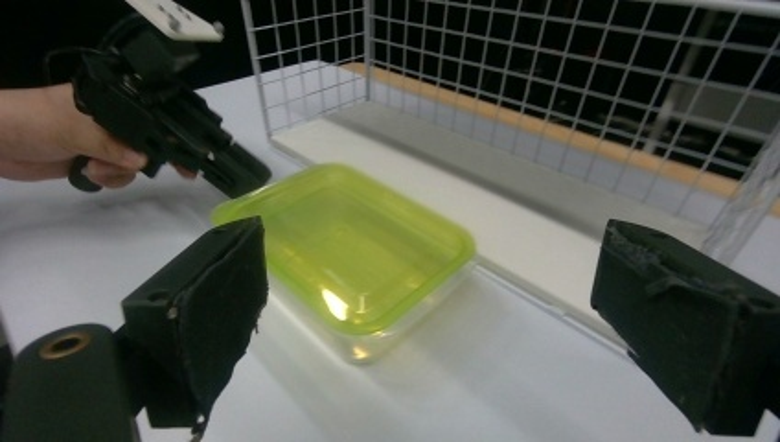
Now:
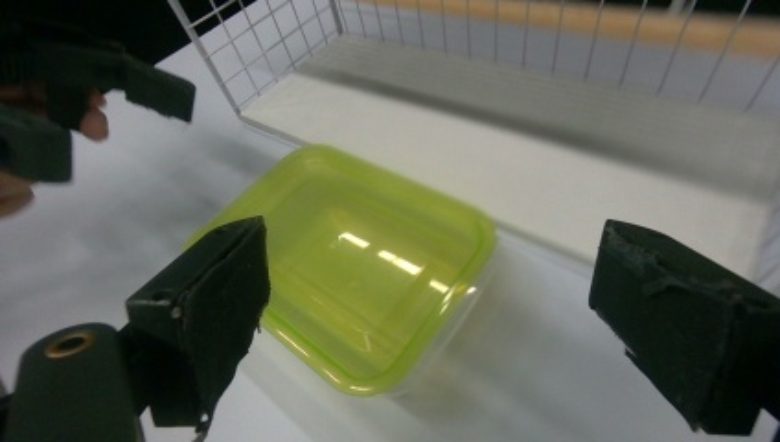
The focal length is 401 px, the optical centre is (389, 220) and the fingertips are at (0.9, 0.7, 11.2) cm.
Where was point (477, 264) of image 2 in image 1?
[456, 264]
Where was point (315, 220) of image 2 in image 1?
[326, 218]
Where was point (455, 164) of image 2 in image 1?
[447, 206]
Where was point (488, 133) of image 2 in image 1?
[477, 191]
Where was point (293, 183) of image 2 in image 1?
[314, 185]
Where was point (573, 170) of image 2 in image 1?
[541, 229]
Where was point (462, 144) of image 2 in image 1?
[455, 194]
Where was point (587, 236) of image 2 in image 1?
[546, 276]
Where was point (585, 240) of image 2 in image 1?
[544, 278]
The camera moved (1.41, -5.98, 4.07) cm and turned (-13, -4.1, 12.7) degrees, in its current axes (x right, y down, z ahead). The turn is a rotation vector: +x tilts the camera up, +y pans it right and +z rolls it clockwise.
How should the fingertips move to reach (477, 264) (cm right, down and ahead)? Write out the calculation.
Same point in image 1: (456, 264)
Lens distortion: small
Without the rotation = (456, 264) rotated by (13, 4.1, -12.7) degrees = (484, 154)
Parallax in y = 154 - 264 = -110 px
Pixels from centre = 154 - 220 = -66 px
Depth = (focal length * move down - pixels from centre * move ahead) / parallax = (401 * (-5.98) - (-66) * 4.07) / (-110) = (-2397.98 - (-268.62)) / (-110) = -2129.36 / (-110) = 19.4 cm
Right of the camera = (x - centre x) * depth / focal length = (477 - 389) * 19.4 / 401 = 4.3 cm
Down from the camera = (y - centre y) * depth / focal length = (264 - 220) * 19.4 / 401 = 2.1 cm
Offset = (right, down, depth) - fingertips = (4.3, 2.1, 19.4) - (0.9, 0.7, 11.2) = (3.4, 1.4, 8.2) cm
Would the fingertips close on that exact spot? no
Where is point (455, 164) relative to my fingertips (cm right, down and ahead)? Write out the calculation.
Same point in image 1: (447, 206)
Lens distortion: small
Without the rotation = (447, 206) rotated by (13, 4.1, -12.7) degrees = (464, 96)
Parallax in y = 96 - 164 = -68 px
Pixels from centre = 96 - 220 = -124 px
Depth = (focal length * move down - pixels from centre * move ahead) / parallax = (401 * (-5.98) - (-124) * 4.07) / (-68) = (-2397.98 - (-504.68)) / (-68) = -1893.3 / (-68) = 27.8 cm
Right of the camera = (x - centre x) * depth / focal length = (455 - 389) * 27.8 / 401 = 4.6 cm
Down from the camera = (y - centre y) * depth / focal length = (164 - 220) * 27.8 / 401 = -3.9 cm
Offset = (right, down, depth) - fingertips = (4.6, -3.9, 27.8) - (0.9, 0.7, 11.2) = (3.7, -4.6, 16.6) cm
Would the fingertips close on that exact spot? no
